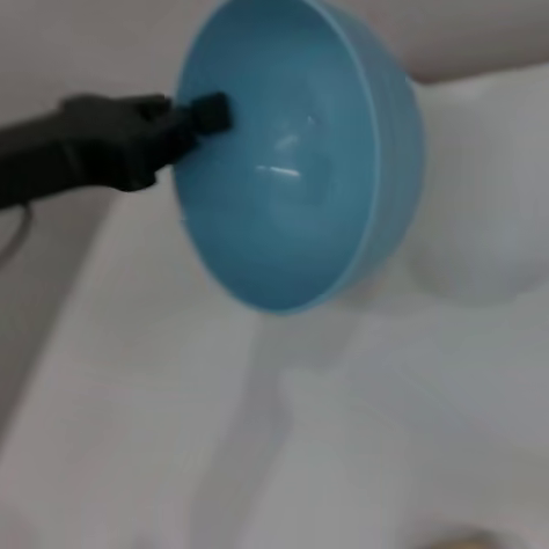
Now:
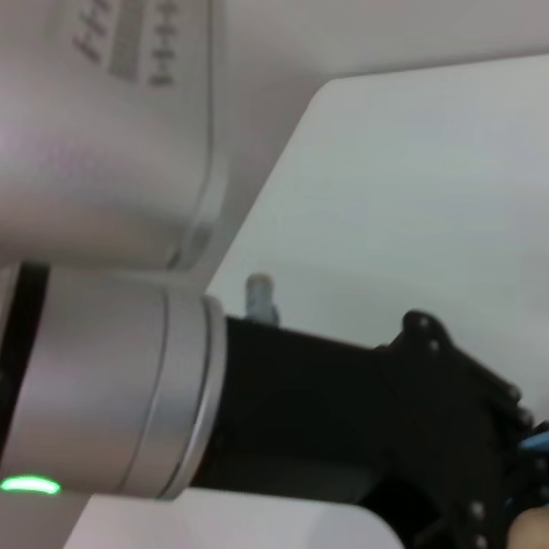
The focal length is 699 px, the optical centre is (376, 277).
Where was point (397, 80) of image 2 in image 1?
hidden
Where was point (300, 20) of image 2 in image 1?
[104, 57]
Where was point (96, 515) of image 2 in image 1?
out of view
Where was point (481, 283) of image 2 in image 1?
hidden
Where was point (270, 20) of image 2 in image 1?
[77, 59]
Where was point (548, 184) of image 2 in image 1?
hidden
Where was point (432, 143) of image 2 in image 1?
hidden
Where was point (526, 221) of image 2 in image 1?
hidden
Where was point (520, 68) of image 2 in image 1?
hidden
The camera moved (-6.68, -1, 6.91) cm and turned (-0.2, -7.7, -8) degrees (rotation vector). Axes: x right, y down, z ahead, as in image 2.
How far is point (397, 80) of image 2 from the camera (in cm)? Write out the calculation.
Same point in image 1: hidden, so can't triangulate
Depth by eye ≈ 65.9 cm
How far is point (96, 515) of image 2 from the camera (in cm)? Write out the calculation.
Same point in image 1: out of view, so can't triangulate
Depth by eye ≈ 66.7 cm
